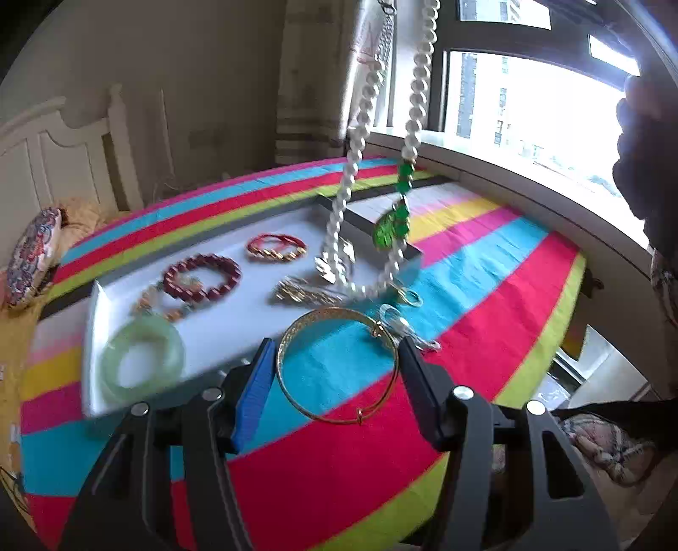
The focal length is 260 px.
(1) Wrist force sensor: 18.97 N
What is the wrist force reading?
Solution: 18.97 N
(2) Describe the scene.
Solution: A two-jawed gripper is in front of a table with a colorful striped cover, where a shallow white tray holds several pieces of jewelry. A string of white beads with a green pendant hangs down over the tray. A bed headboard with a patterned cushion is on the left, and a bright window is on the right.
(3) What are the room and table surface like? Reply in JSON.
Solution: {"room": "bedroom", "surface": "table with a multicolored striped cover"}
(4) So how far away from us is the striped counter at pixel (487, 297) in this picture?
Solution: around 22.2cm
(5) Say the depth of pixel (134, 290).
Solution: around 21.8cm
(6) distance from pixel (452, 438) to the striped counter at pixel (487, 297)?
Solution: around 19.7cm
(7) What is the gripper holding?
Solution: It is holding a thin gold-colored bangle between its jaws.
